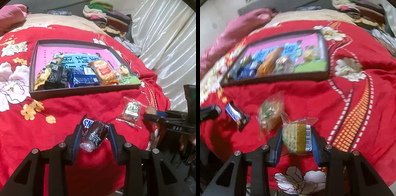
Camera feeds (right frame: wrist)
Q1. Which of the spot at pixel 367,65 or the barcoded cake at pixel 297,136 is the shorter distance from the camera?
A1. the barcoded cake at pixel 297,136

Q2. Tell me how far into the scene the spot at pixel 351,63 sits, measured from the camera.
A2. ~183 mm

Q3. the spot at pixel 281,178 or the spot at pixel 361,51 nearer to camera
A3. the spot at pixel 281,178

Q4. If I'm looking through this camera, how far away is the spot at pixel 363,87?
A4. ~140 mm

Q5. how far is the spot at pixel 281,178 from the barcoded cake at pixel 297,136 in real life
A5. ~91 mm

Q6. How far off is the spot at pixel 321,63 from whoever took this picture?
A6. ~151 mm

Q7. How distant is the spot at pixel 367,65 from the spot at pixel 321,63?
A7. ~127 mm

